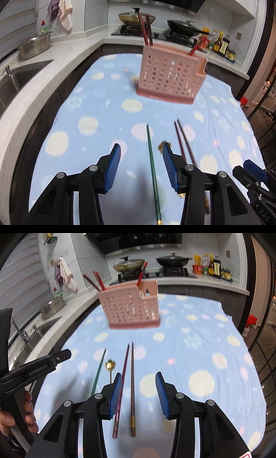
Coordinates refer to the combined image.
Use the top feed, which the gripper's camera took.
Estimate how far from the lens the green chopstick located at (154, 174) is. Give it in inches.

Somewhere near 7.4 inches.

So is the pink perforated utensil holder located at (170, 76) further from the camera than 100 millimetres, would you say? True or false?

true

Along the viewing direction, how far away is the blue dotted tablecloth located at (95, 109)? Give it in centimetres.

Depth: 27.7 centimetres.

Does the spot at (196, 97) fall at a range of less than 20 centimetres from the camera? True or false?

false

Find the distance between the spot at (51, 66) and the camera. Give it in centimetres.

The depth is 30.9 centimetres.

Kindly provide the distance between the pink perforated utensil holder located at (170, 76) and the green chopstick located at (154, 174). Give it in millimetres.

Somewhere around 230 millimetres.

